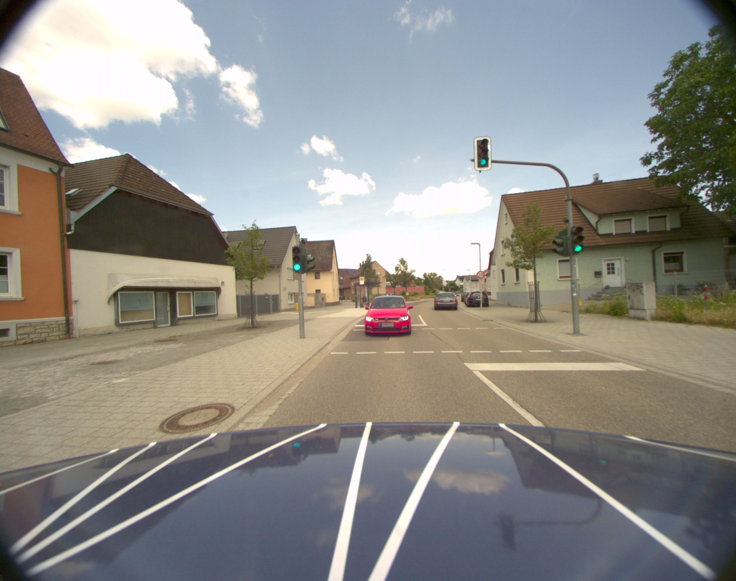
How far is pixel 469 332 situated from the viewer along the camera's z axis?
979 cm

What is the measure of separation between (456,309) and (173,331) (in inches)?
722

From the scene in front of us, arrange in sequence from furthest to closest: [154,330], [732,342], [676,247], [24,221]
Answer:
[676,247] → [154,330] → [24,221] → [732,342]

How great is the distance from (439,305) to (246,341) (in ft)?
46.7

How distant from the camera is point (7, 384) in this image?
5.33m

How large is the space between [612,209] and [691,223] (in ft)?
15.7

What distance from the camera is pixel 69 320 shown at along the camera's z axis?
36.8ft

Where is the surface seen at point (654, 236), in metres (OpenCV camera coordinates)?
(18.80, -3.74, 17.07)

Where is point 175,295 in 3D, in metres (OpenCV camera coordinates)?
(-11.45, 0.11, 15.24)

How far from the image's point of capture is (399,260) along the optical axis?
4715cm

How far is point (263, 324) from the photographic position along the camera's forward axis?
594 inches

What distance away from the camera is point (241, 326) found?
47.4 ft

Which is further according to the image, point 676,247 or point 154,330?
point 676,247

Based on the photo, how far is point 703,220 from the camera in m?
17.1

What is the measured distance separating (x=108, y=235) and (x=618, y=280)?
30538 mm

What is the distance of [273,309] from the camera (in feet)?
78.9

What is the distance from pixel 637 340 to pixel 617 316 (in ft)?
18.8

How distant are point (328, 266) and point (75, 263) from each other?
27.3 meters

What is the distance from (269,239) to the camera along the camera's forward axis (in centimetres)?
2724

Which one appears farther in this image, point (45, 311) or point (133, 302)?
point (133, 302)

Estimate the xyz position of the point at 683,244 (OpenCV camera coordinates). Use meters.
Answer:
(20.68, -3.20, 17.02)

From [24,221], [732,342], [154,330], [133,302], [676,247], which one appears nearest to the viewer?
[732,342]

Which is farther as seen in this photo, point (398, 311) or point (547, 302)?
point (547, 302)
